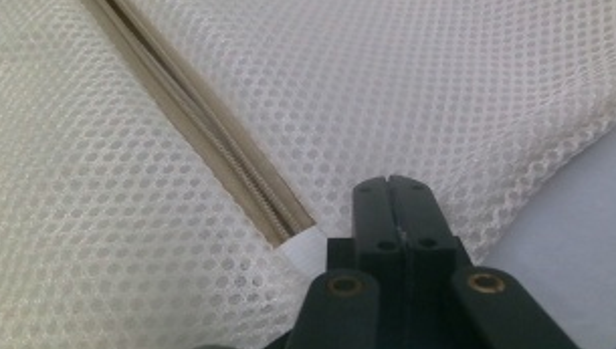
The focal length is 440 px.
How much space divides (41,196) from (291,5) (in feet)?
0.342

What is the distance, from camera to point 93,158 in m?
0.107

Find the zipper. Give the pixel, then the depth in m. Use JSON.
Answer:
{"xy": [194, 120], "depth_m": 0.119}

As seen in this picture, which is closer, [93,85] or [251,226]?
[251,226]

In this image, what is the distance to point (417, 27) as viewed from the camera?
0.152 metres

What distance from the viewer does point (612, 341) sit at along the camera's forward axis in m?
0.097

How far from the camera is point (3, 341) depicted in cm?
8.7

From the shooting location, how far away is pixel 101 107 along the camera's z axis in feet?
0.396

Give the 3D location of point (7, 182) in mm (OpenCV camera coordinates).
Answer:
(-69, 2, 108)

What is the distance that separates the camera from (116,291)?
0.090 metres

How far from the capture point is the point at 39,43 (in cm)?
15.1

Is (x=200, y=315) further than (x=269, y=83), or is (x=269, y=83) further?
(x=269, y=83)

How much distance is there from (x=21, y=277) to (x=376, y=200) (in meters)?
0.074

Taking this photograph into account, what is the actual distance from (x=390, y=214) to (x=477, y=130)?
42 mm

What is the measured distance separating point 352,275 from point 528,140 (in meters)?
0.059

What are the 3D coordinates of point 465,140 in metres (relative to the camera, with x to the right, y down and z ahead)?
(0.039, -0.009, 0.107)

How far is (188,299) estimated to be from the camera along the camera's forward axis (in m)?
0.088
